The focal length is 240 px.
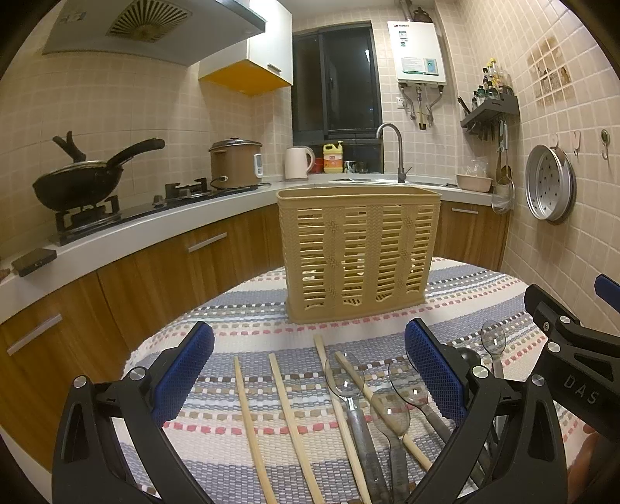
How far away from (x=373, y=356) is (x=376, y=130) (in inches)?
77.69

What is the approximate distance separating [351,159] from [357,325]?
193.3 centimetres

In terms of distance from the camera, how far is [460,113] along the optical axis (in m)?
1.258

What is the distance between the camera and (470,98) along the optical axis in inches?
42.62

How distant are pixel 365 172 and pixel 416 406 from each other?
1.959 meters

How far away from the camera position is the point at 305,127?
2032mm

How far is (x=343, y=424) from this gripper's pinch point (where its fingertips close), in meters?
0.101

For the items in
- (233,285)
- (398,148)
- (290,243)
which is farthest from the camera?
(398,148)

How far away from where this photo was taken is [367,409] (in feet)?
0.532

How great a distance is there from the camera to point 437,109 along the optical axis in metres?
1.355

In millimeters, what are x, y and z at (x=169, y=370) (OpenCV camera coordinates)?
(-48, 38, 64)

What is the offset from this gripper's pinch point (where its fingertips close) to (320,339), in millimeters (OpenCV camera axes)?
(12, 55, 120)

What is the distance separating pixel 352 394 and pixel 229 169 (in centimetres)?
122.2

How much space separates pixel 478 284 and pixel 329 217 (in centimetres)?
29.2

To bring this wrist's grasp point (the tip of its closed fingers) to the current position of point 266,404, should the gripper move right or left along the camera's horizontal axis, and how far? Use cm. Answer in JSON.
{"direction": "left", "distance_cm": 3.6}

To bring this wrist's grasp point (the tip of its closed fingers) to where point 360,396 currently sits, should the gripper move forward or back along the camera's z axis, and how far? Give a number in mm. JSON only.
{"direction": "forward", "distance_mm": 46}

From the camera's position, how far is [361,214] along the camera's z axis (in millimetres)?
233

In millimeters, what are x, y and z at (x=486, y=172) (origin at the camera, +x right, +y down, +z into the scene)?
(1071, -513, 1079)

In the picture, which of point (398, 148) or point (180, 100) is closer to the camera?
point (180, 100)

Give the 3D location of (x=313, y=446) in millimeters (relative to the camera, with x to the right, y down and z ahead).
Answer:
(3, 138, 134)

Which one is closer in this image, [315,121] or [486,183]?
[486,183]

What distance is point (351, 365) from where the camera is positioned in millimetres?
210

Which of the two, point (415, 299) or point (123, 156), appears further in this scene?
point (123, 156)

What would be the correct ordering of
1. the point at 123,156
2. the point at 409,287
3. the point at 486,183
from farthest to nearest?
the point at 486,183 > the point at 123,156 > the point at 409,287

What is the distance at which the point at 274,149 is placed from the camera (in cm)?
187.4

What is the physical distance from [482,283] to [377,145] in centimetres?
178.1

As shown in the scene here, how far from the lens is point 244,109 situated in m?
1.582
